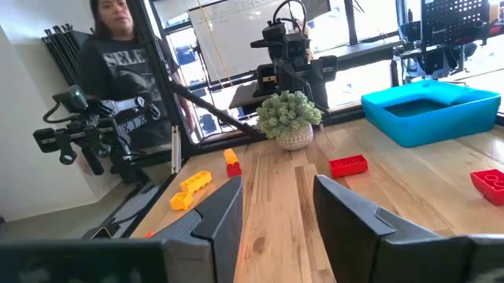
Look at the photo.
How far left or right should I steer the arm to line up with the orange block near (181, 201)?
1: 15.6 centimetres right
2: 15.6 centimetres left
2
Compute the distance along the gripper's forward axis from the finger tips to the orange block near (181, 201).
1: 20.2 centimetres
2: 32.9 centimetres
2
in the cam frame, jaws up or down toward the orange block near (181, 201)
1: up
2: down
2
